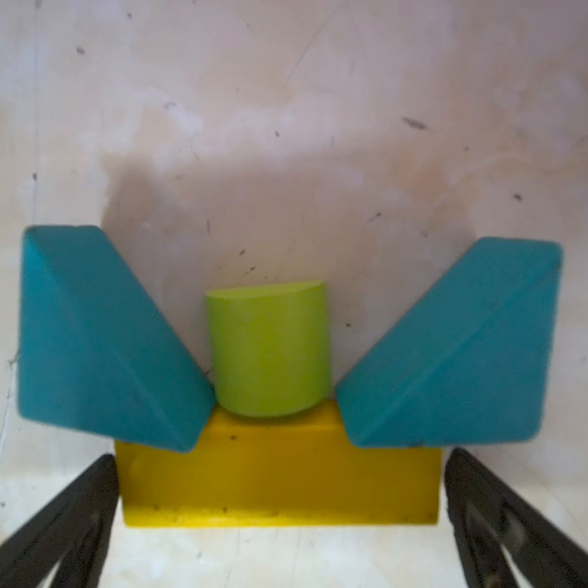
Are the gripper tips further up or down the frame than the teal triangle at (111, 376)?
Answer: down
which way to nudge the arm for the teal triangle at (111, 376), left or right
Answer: left
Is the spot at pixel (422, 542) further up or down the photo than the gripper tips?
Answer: down
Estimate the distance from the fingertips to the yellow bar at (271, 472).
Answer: 0.5 cm
